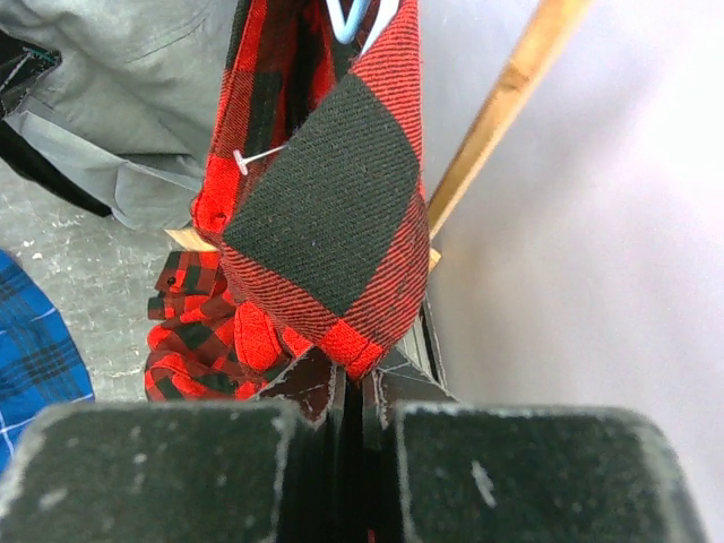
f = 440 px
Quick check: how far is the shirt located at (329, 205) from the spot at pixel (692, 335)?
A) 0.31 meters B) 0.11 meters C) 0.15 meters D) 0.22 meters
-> A
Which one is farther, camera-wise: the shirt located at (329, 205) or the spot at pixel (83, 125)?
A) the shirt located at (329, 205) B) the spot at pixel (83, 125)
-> B
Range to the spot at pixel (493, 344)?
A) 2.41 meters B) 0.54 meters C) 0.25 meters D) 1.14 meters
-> B
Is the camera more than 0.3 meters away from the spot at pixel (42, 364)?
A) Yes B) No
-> A
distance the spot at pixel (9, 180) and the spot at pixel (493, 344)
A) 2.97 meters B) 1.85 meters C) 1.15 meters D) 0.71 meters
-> D
